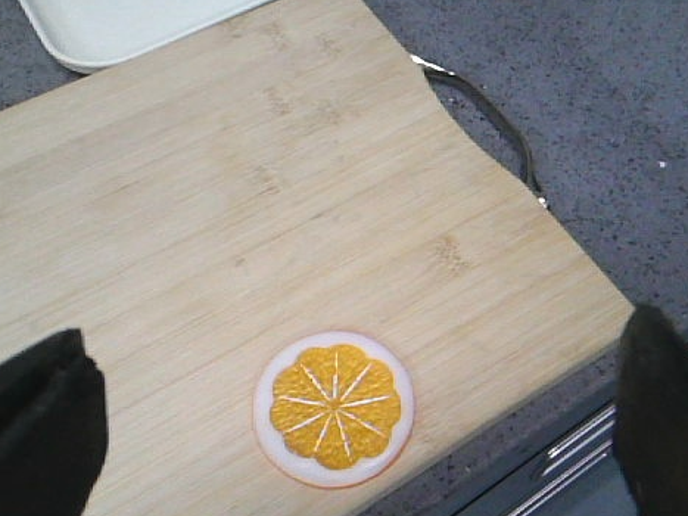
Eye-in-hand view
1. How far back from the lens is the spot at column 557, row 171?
33 centimeters.
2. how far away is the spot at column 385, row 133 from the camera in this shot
33 centimeters.
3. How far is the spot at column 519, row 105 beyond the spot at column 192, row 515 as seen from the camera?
10 centimeters.
